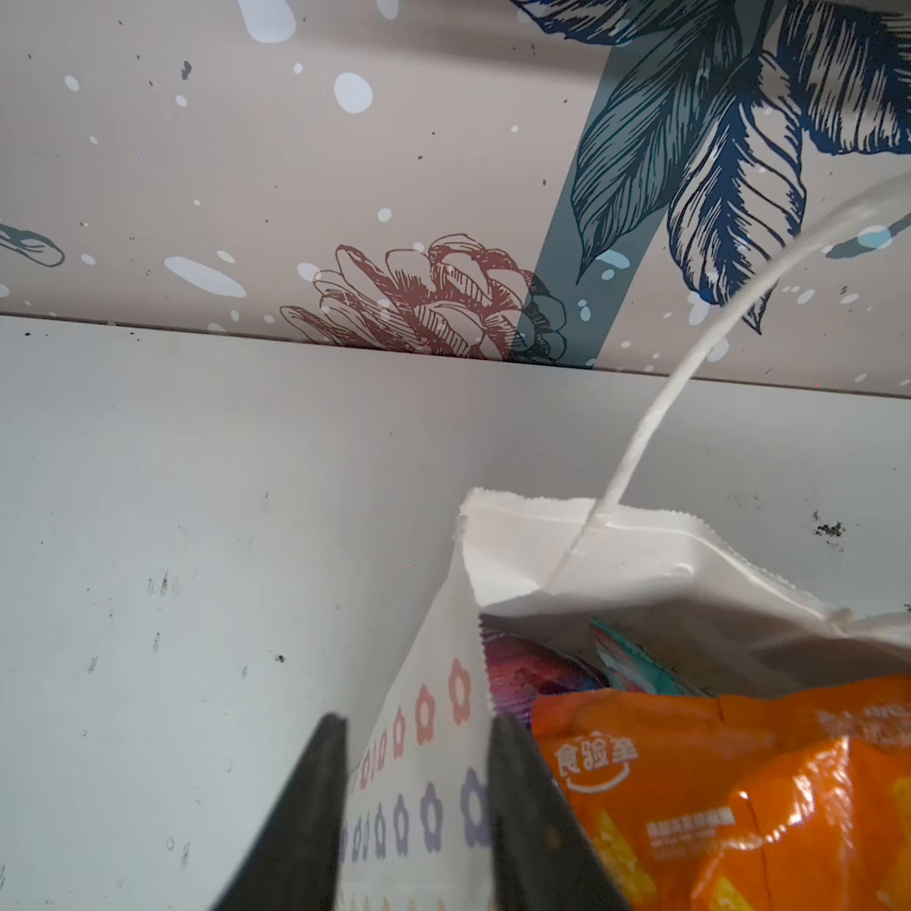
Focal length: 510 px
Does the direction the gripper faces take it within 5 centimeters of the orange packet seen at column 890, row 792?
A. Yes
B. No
B
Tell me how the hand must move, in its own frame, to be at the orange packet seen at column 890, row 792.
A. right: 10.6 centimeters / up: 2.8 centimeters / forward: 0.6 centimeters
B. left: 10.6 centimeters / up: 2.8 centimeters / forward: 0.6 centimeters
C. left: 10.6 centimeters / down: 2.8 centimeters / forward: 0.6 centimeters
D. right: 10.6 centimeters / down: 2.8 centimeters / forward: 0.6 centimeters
D
